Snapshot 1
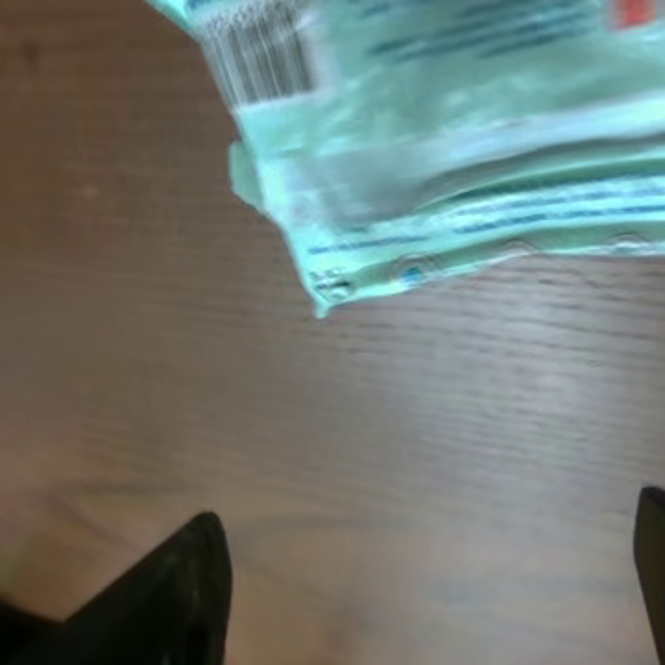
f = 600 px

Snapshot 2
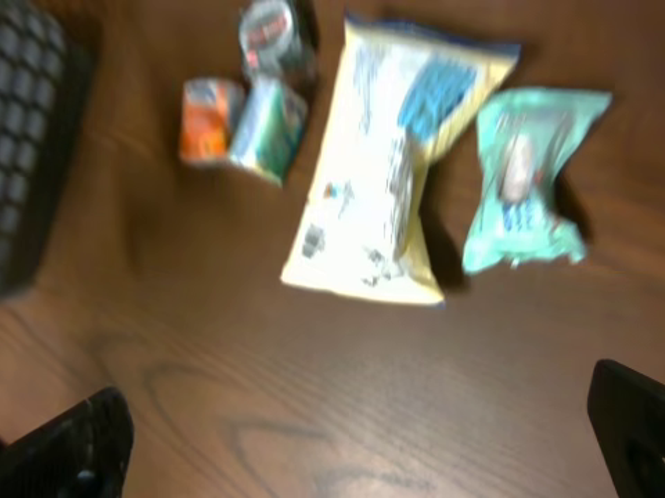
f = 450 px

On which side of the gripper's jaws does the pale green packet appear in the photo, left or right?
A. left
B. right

B

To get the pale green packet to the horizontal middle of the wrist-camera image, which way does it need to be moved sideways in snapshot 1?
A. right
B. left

B

